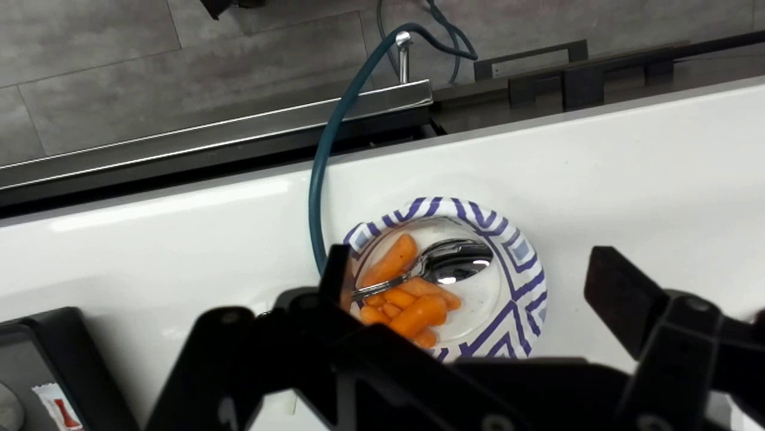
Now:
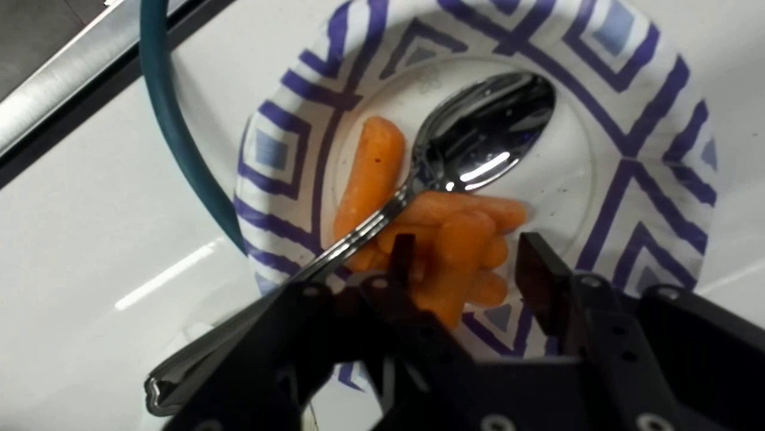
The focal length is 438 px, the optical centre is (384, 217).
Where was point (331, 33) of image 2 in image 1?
[410, 209]
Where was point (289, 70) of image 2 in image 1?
[387, 215]
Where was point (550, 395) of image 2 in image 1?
on the gripper
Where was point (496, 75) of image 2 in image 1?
[470, 239]
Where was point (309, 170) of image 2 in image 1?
[368, 249]
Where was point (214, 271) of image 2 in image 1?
[287, 275]
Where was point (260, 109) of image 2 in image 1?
[367, 224]
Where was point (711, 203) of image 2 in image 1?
[537, 335]
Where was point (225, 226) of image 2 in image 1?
[316, 255]
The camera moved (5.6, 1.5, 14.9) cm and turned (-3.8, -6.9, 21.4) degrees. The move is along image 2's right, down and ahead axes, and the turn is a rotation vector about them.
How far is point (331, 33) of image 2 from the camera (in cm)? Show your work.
Same point in image 1: (410, 209)
Lens distortion: small
Without the rotation = (410, 209) rotated by (3.8, 6.9, -21.4) degrees = (452, 161)
Disparity in y = 161 - 33 = 128 px
Pixels from centre = 161 - 217 = -56 px
Depth = (focal length * move down - pixels from centre * move ahead) / disparity = (438 * 1.5 - (-56) * 14.9) / 128 = (657 - (-834.4)) / 128 = 1491.4 / 128 = 11.7 cm
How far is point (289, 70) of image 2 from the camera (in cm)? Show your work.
Same point in image 1: (387, 215)
Lens distortion: small
Without the rotation = (387, 215) rotated by (3.8, 6.9, -21.4) degrees = (433, 176)
Disparity in x = 433 - 289 = 144 px
Pixels from centre = 433 - 384 = 49 px
Depth = (focal length * move right - pixels from centre * move ahead) / disparity = (438 * 5.6 - 49 * 14.9) / 144 = (2452.8 - 730.1) / 144 = 1722.7 / 144 = 12.0 cm
